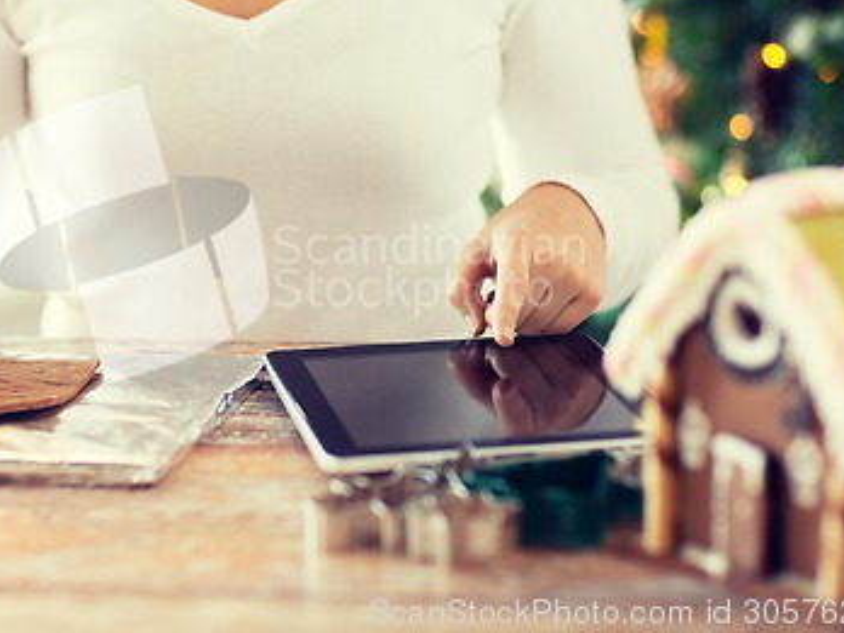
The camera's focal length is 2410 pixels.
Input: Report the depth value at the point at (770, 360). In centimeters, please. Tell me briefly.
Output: The depth of the point at (770, 360) is 123.3 cm.
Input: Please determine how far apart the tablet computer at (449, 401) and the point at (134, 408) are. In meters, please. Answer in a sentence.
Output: The point at (134, 408) lies at a distance from the tablet computer at (449, 401) of about 0.206 m.
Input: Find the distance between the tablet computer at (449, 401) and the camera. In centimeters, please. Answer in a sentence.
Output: From where the picture was taken, the tablet computer at (449, 401) is about 152.6 cm away.
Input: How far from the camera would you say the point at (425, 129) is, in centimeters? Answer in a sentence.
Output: From the viewpoint of this photo, the point at (425, 129) is 201.7 cm away.
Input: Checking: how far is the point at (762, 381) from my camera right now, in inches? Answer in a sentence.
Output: In camera coordinates, the point at (762, 381) has a depth of 48.8 in.
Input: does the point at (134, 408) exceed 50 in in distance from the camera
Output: Yes
